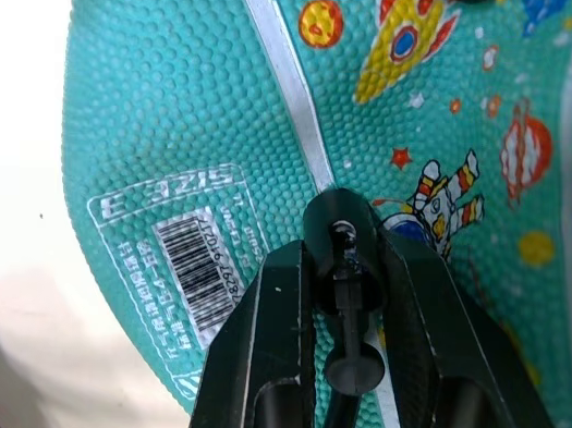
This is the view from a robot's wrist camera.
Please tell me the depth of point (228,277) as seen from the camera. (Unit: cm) 9.9 centimeters
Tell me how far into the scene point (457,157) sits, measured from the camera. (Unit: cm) 8.9 centimeters
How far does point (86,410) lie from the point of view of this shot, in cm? 15.7 centimeters
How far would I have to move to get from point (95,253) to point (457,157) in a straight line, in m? 0.081 meters
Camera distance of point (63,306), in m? 0.156 meters
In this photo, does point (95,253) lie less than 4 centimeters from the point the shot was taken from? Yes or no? no
